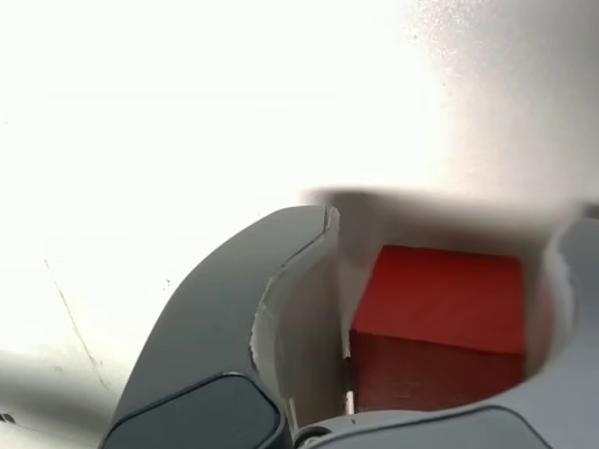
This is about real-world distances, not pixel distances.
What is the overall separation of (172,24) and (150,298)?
106mm

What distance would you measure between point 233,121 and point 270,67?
2.0 centimetres

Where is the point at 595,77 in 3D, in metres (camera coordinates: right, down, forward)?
(0.067, -0.033, 0.112)

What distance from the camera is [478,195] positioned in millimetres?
135

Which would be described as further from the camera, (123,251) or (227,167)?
(123,251)

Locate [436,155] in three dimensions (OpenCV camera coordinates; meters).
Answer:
(0.036, -0.018, 0.134)

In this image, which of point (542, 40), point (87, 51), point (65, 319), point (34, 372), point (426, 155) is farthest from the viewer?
point (34, 372)

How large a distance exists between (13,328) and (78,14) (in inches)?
6.51

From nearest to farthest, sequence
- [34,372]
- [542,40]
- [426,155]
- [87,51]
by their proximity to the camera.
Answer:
[542,40]
[426,155]
[87,51]
[34,372]

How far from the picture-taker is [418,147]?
0.134 meters

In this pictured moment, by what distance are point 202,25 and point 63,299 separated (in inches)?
5.61

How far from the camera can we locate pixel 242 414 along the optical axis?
6.8 cm

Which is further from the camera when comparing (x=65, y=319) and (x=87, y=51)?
(x=65, y=319)

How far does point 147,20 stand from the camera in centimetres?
14.4

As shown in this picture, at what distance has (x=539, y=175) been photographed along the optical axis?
0.126 meters

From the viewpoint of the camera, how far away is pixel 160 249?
187mm

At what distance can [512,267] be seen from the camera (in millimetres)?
135

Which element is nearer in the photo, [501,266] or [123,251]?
[501,266]

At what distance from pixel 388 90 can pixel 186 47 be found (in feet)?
0.186

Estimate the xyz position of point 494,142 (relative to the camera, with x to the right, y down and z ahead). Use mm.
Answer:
(49, -21, 127)

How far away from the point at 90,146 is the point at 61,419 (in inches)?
7.26

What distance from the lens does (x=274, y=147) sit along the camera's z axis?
15.0 cm

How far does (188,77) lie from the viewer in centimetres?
14.8
